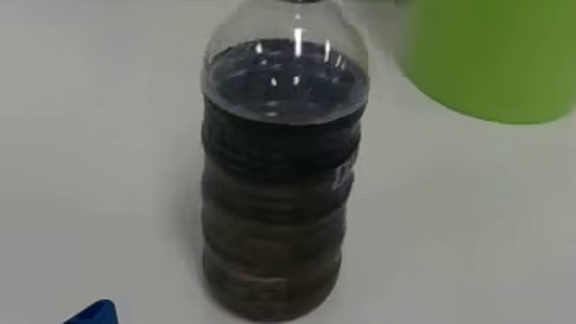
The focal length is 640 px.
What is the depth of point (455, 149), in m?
0.447
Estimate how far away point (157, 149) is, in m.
0.405
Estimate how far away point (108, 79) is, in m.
0.468
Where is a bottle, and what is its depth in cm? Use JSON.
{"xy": [287, 144], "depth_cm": 24.4}
